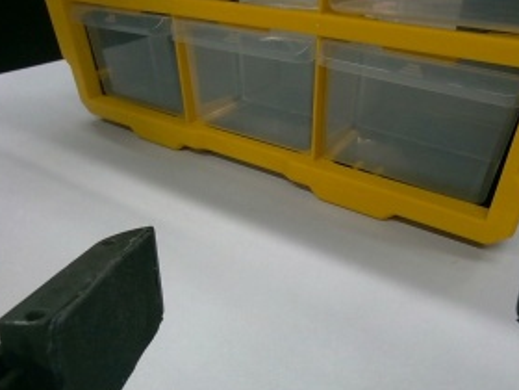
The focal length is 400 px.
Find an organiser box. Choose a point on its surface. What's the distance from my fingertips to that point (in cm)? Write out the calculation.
Where the fingertips would meet: pixel (336, 247), depth ≈ 11.2 cm
Organiser box: pixel (425, 112), depth ≈ 23.7 cm
Ahead = object depth - fingertip depth = 23.7 - 11.2 = 12.5 cm
Right of the fingertips ≈ 6.2 cm
Down from the fingertips ≈ -7.1 cm
Distance = √(ahead² + right² + down²) = √(12.5² + 6.2² + (-7.1)²) = 15.7 cm
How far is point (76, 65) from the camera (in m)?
0.360
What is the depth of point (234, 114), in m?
0.314
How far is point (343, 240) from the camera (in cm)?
25.3
